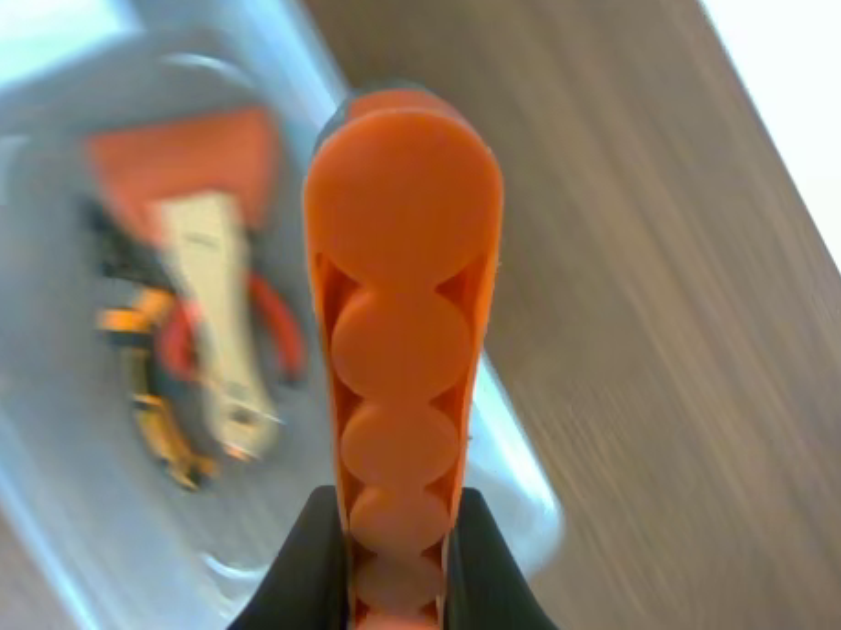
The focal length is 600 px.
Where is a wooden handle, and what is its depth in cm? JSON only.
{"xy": [206, 257], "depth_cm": 30.7}
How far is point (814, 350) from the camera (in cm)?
40.7
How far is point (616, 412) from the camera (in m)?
0.378
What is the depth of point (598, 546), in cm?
37.3
